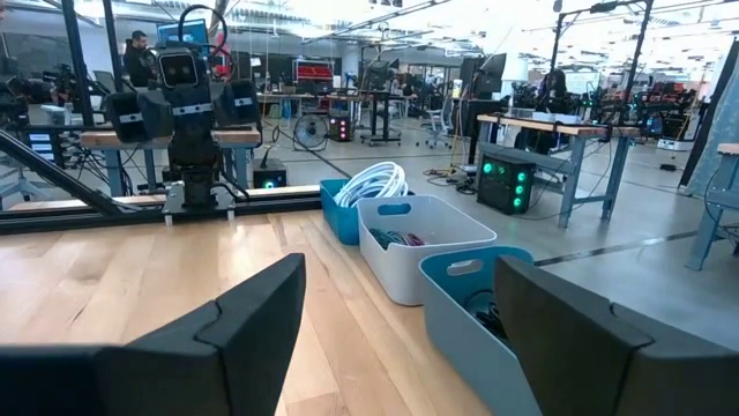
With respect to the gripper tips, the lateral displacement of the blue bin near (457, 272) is 0.089 meters right.
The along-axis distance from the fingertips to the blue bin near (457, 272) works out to 0.269 meters.
